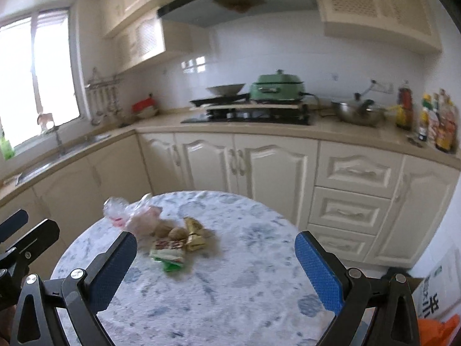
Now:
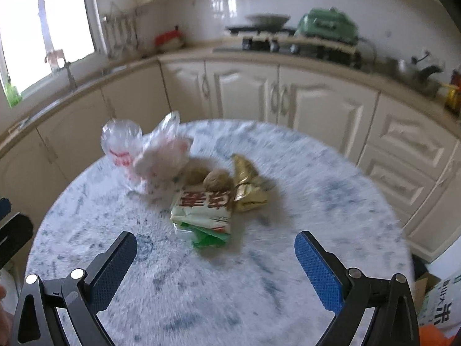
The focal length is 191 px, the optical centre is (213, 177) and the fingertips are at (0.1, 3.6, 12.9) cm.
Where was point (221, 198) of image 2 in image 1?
[178, 244]
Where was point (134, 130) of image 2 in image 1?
[124, 204]
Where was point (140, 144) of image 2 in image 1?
[128, 213]
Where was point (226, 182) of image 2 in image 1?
[181, 234]
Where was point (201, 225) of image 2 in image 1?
[167, 258]
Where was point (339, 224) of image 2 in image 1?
[256, 253]
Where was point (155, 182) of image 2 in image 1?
[139, 237]
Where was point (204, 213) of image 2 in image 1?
[169, 252]
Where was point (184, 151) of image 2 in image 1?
[157, 216]
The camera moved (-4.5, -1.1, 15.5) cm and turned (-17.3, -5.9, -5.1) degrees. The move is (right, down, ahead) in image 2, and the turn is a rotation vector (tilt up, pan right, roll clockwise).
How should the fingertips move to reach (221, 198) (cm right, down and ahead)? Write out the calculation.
In image 1: (178, 244)
Lens distortion: too large to triangulate
Depth ~ 21.8 cm
Right of the camera = (x - centre x) * depth / focal length = (221 - 213) * 21.8 / 191 = 0.9 cm
Down from the camera = (y - centre y) * depth / focal length = (198 - 177) * 21.8 / 191 = 2.4 cm
Offset = (right, down, depth) - fingertips = (0.9, 2.4, 21.8) - (0.1, 3.6, 12.9) = (0.8, -1.2, 8.9) cm
Would the fingertips close on that exact spot? no
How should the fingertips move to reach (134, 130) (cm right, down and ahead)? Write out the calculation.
In image 1: (124, 204)
Lens distortion: too large to triangulate
Depth ~ 24.8 cm
Right of the camera ~ -11.2 cm
Down from the camera ~ -6.5 cm
Offset = (right, down, depth) - fingertips = (-11.2, -6.5, 24.8) - (0.1, 3.6, 12.9) = (-11.3, -10.1, 11.9) cm
Would the fingertips close on that exact spot? no
